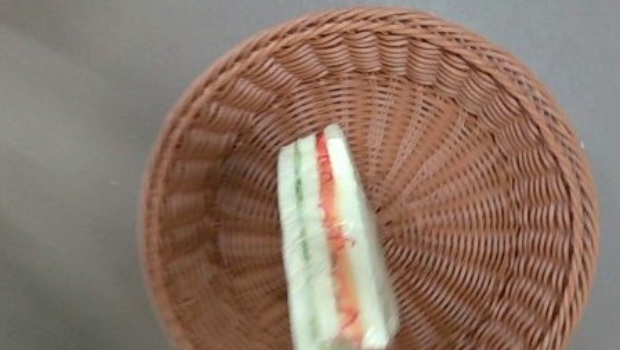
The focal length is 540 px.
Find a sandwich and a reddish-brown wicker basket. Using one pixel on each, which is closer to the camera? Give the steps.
Sandwich: pixel (332, 260), depth ≈ 30.1 cm
Reddish-brown wicker basket: pixel (495, 199), depth ≈ 37.3 cm
Comparison: 30.1 < 37.3
Closer: sandwich
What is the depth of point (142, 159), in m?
0.403
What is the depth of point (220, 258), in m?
0.399
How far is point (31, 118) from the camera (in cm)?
40.4
